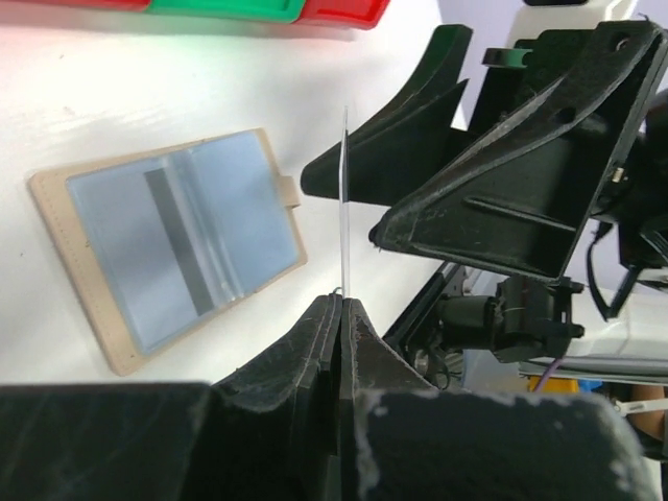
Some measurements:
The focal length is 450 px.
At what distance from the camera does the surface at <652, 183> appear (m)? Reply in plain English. The distance between the lens and the surface at <652, 183> is 0.228 m.
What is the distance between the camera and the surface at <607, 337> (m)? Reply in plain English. Measured from the camera, the surface at <607, 337> is 0.403 m away.
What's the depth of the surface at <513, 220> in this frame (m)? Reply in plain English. From the lens, the surface at <513, 220> is about 0.176 m away.
